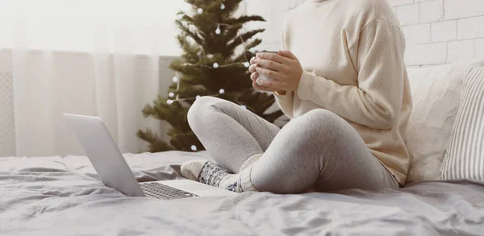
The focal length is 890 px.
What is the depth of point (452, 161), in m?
2.266
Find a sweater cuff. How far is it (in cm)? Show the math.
Location: (305, 85)
Opposite edges: (302, 99), (307, 72)
Size in pixels = √((307 - 302)² + (99 - 72)²) = 27 px
True size ≈ 7.1 cm
Distance = focal length · true size / size in pixels = 890 · 7.1 / 27 = 234.0 cm
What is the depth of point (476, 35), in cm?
290.0
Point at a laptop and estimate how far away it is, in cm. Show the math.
Location: (120, 168)
Opposite edges: (64, 117), (235, 194)
Size in pixels = √((235 - 64)² + (194 - 117)²) = 188 px
True size ≈ 44.2 cm
Distance = focal length · true size / size in pixels = 890 · 44.2 / 188 = 209.2 cm
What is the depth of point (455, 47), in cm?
299.8
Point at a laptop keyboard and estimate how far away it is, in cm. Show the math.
Location: (164, 191)
Opposite edges: (141, 188), (198, 196)
Size in pixels = √((198 - 141)² + (196 - 188)²) = 58 px
True size ≈ 13.8 cm
Distance = focal length · true size / size in pixels = 890 · 13.8 / 58 = 211.8 cm
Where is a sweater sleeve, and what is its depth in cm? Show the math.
Location: (371, 80)
Opposite edges: (335, 113), (403, 36)
Size in pixels = √((403 - 335)² + (113 - 36)²) = 103 px
True size ≈ 25.7 cm
Distance = focal length · true size / size in pixels = 890 · 25.7 / 103 = 222.1 cm
